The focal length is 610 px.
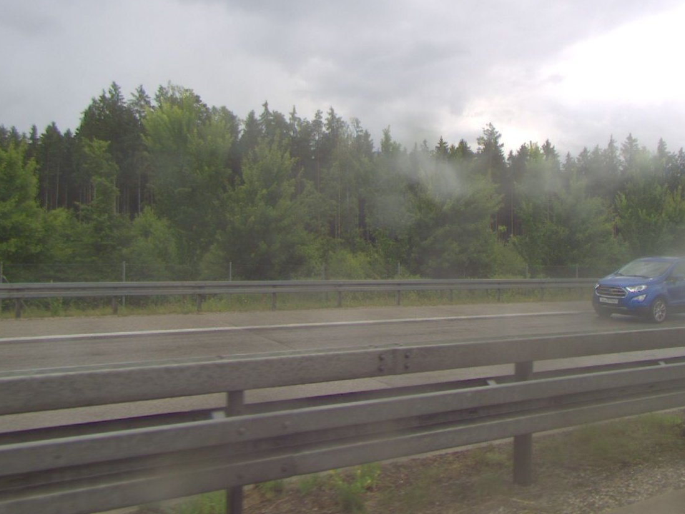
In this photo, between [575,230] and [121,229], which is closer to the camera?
[121,229]

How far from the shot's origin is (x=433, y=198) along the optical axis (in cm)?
2206

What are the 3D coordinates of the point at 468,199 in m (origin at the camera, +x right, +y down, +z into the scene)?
(4.77, -2.10, 23.14)

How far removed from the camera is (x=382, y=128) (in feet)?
71.9

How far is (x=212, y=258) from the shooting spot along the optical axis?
19953mm

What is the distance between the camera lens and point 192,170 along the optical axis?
1811cm

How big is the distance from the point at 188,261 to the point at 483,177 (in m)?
12.4

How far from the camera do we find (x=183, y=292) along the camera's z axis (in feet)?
55.0

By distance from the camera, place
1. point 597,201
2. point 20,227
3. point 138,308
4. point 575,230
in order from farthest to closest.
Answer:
point 597,201 > point 575,230 > point 20,227 > point 138,308

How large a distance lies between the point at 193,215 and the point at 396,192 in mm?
7193

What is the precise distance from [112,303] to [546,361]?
12605mm

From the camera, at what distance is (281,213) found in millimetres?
19997

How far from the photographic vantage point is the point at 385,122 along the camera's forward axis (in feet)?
71.7

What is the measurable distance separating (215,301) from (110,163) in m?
5.12

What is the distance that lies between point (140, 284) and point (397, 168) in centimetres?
1058

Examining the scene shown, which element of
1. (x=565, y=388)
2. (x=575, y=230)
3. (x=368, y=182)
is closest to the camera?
(x=565, y=388)

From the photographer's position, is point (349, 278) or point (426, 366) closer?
point (426, 366)

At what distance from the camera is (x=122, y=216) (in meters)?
18.2

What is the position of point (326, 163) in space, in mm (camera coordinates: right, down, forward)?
(-550, -3127, 21389)

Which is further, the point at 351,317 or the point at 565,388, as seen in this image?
the point at 351,317

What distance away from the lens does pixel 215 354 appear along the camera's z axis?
3240 mm

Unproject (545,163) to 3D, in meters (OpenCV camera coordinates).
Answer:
(8.38, -3.72, 25.01)

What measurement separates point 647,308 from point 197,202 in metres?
12.9
